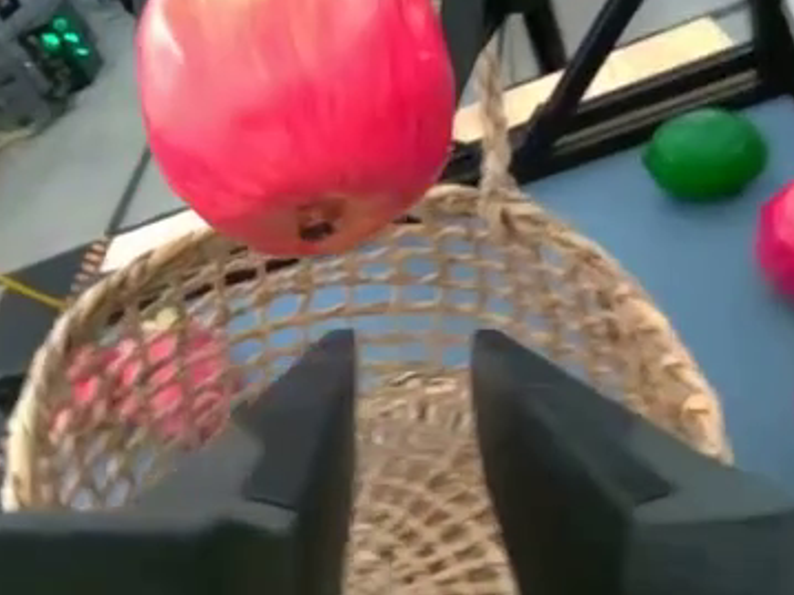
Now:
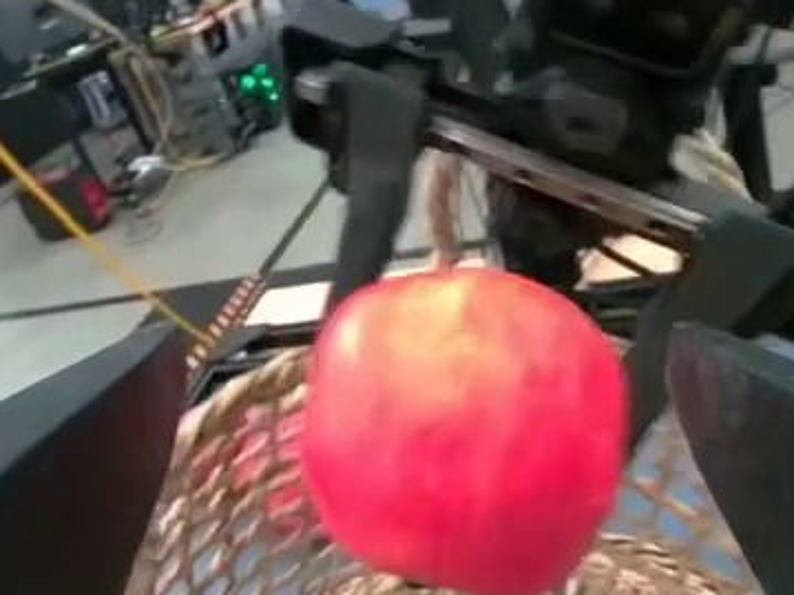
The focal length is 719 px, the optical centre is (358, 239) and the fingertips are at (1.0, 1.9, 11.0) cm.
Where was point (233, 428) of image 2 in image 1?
[99, 336]
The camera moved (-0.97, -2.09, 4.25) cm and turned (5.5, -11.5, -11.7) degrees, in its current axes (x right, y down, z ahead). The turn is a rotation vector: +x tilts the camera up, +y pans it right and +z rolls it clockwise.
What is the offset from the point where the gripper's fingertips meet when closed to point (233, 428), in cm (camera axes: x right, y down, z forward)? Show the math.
In image 1: (99, 336)
Lens distortion: small
Corrected for the turn = (99, 336) rotated by (-5.5, 11.5, 11.7) degrees = (229, 362)
Disparity in y = 362 - 428 = -66 px
Pixels from centre = 362 - 239 = 123 px
Depth = (focal length * move down - pixels from centre * move ahead) / disparity = (719 * (-2.09) - 123 * 4.25) / (-66) = (-1502.71 - 522.75) / (-66) = -2025.46 / (-66) = 30.7 cm
Right of the camera = (x - centre x) * depth / focal length = (233 - 358) * 30.7 / 719 = -5.3 cm
Down from the camera = (y - centre y) * depth / focal length = (428 - 239) * 30.7 / 719 = 8.1 cm
Offset = (right, down, depth) - fingertips = (-5.3, 8.1, 30.7) - (1.0, 1.9, 11.0) = (-6.3, 6.2, 19.7) cm
Would the fingertips close on that exact spot? no
